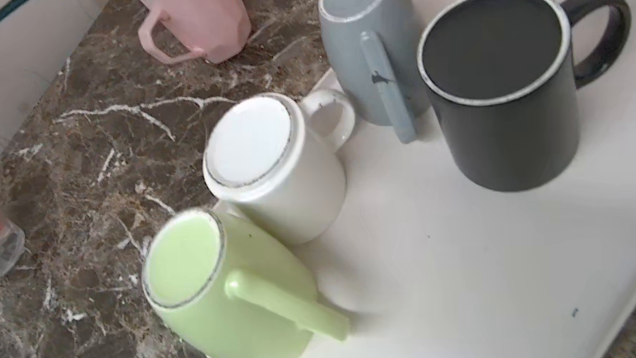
Input: If this image loads line by line from the top down, which of the light green mug located at column 228, row 285 or the dark mug located at column 495, row 56 appears on screen first?
Output: The dark mug.
Input: With y measured upward from the image's bottom edge, is the y of the light green mug located at column 228, row 285 greater than the y of the dark mug located at column 495, row 56?
Output: No.
Input: Suppose the dark mug located at column 495, row 56 is moved to where the light green mug located at column 228, row 285 now sits. Which way does it go in the image, left or right?
Output: Left.
Input: Viewing this image upside down (turned, not mirrored), which side of the light green mug located at column 228, row 285 is the dark mug located at column 495, row 56 on, right or left?
Output: Left.
